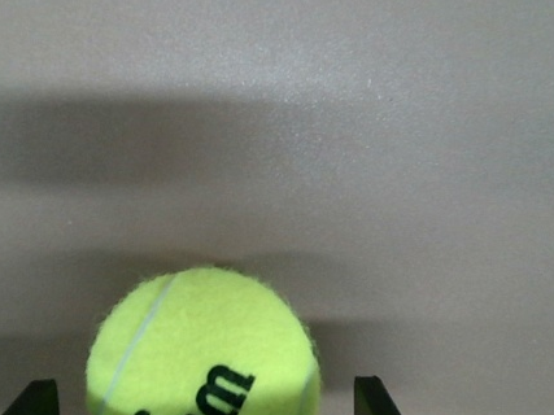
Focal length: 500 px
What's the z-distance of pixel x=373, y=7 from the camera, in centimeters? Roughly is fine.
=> Approximately 17 cm.
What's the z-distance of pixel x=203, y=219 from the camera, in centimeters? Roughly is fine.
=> Approximately 17 cm.
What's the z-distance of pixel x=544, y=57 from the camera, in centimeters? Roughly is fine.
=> Approximately 18 cm.
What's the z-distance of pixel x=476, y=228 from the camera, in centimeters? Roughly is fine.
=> Approximately 19 cm.
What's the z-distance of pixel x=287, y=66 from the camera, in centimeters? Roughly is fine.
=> Approximately 17 cm.
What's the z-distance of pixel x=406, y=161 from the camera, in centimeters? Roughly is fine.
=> Approximately 18 cm.
